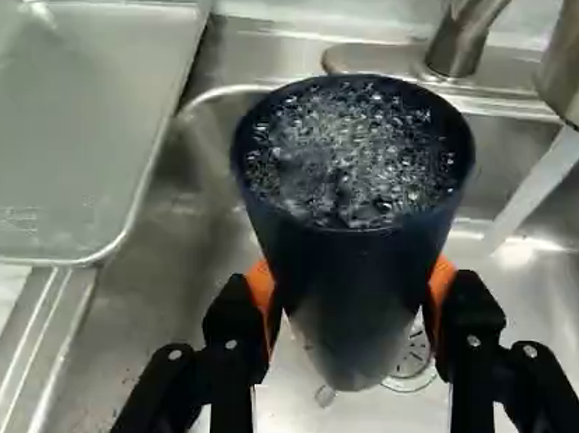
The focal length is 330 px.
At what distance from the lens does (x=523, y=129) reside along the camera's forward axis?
315 mm

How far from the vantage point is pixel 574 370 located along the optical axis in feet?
1.230

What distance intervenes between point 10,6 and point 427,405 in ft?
2.150

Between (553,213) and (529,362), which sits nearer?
(529,362)

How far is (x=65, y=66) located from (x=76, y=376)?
0.293 metres

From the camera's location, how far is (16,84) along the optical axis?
0.363 m

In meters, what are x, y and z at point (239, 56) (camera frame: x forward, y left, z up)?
(0.362, 0.051, 0.171)

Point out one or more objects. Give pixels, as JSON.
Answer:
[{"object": "cup", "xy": [358, 266]}]

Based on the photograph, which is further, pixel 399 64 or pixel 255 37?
pixel 255 37

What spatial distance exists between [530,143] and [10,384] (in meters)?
0.486

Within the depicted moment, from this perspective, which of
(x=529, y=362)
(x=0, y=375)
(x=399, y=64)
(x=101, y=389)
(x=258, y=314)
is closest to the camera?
(x=529, y=362)

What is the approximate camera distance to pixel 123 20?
0.391 metres

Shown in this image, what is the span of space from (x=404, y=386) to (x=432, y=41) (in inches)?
15.78

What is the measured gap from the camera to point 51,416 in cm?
24.2

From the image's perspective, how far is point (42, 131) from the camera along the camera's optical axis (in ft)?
1.093

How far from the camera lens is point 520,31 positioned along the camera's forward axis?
342 millimetres

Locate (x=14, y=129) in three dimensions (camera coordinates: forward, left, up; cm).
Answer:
(33.7, 24.1, 7.9)

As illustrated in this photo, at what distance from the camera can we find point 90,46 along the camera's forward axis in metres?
0.378
